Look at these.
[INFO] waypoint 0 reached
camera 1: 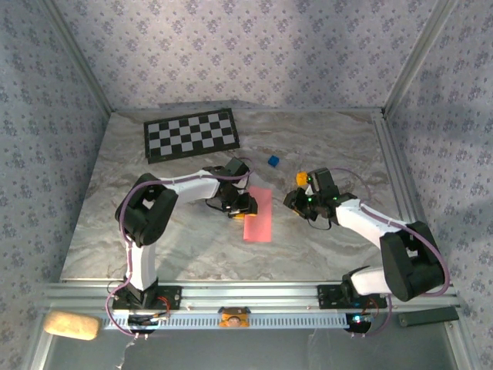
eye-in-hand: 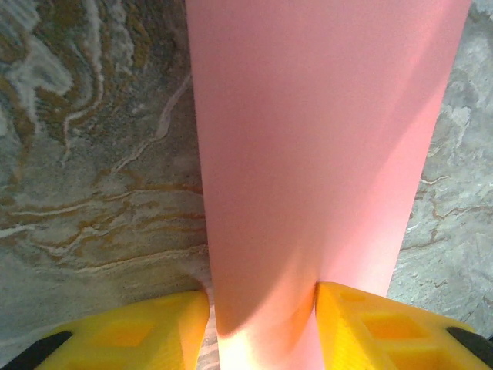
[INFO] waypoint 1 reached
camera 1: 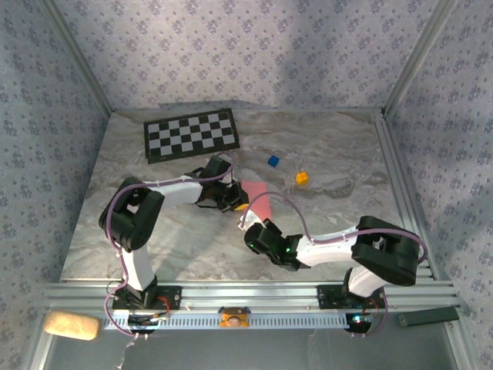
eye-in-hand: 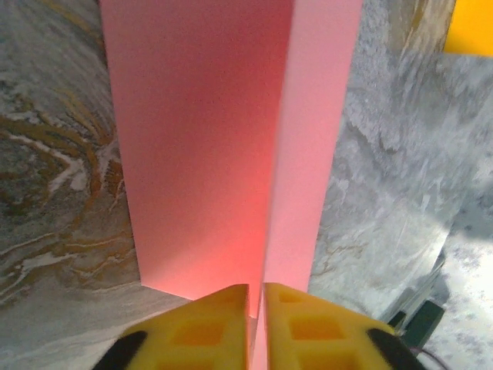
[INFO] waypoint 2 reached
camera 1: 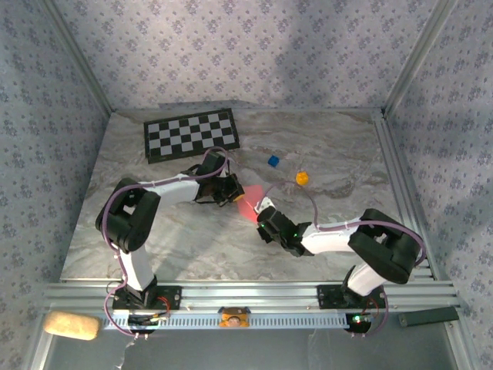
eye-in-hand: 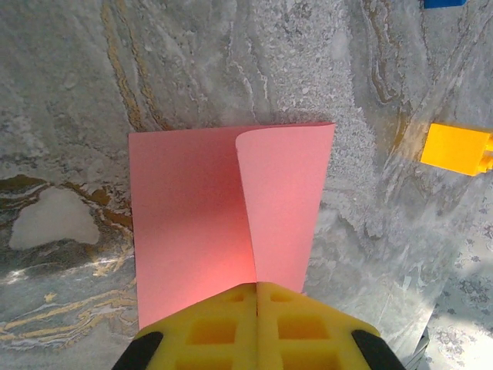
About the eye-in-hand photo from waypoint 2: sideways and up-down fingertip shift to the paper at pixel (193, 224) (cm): 2.2 to the left / 1.1 up
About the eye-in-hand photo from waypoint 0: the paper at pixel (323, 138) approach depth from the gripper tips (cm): 0.9
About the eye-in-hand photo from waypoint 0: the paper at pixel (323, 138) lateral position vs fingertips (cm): 1.8 to the right
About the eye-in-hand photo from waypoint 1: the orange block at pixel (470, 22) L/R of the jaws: right
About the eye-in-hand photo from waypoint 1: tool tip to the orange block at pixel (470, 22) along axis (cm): 14.0
